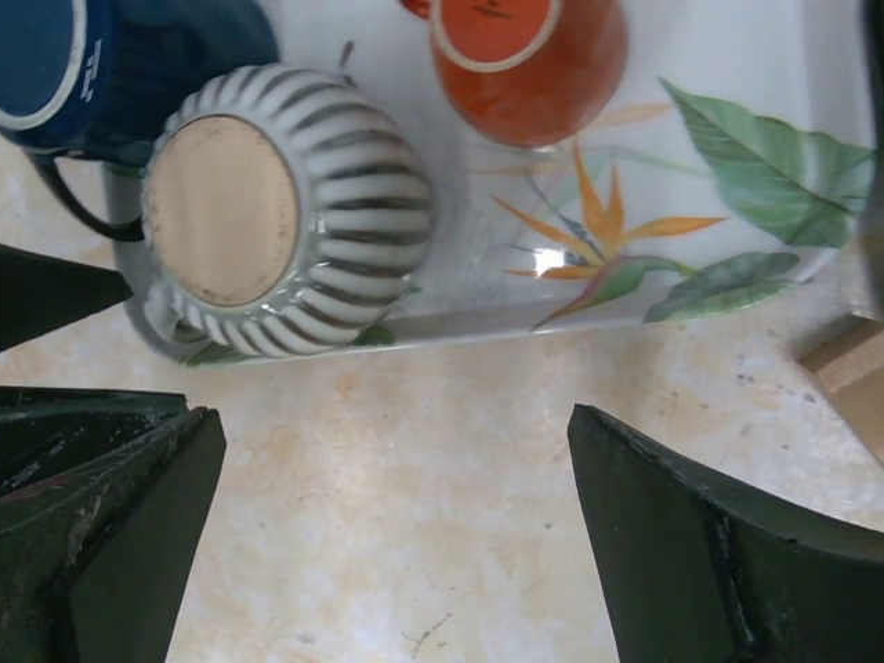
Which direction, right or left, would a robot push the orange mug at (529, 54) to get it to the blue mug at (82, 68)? left
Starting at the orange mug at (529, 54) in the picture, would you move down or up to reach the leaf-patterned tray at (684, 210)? down
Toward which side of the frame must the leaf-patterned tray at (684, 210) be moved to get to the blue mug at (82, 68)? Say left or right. left
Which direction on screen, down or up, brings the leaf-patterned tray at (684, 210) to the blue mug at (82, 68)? up
